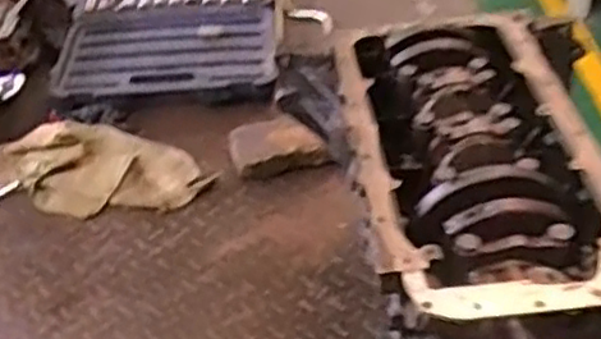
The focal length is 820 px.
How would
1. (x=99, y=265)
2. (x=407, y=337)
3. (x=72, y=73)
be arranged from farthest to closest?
(x=72, y=73) > (x=99, y=265) > (x=407, y=337)

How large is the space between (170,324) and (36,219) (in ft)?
0.93

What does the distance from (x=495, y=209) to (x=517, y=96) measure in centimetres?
24.6

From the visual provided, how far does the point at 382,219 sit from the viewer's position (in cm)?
72.7

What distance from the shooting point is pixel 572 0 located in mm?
2688

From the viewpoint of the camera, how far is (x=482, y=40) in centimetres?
96.5

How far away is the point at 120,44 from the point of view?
140.7 cm

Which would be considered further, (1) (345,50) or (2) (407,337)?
(1) (345,50)

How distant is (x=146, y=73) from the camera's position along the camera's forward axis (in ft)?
4.42

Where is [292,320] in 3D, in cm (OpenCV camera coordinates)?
(-1.0, 18.2, 99.9)

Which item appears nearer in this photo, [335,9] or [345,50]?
[345,50]

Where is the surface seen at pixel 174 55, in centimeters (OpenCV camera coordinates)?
(-21.2, -19.2, 138.0)

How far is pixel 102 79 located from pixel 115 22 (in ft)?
0.64

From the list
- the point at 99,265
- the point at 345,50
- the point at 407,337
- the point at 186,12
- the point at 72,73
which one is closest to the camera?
the point at 407,337

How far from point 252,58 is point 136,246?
1.385ft

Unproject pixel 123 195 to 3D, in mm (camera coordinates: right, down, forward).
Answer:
(-255, 37, 1181)

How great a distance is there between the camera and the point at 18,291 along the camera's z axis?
1.05 meters

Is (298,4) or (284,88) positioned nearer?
(284,88)

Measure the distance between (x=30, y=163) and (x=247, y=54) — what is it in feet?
1.34

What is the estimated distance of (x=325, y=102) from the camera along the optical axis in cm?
100.4

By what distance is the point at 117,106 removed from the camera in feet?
4.28

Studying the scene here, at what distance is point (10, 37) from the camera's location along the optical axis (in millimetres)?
1373

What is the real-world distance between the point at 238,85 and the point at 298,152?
211 millimetres
